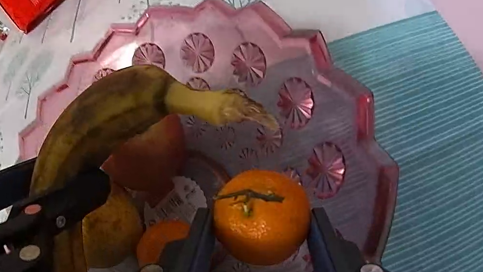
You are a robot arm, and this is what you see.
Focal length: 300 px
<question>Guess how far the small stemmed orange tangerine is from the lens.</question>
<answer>103 mm.</answer>
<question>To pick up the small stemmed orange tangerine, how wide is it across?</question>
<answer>37 mm wide.</answer>
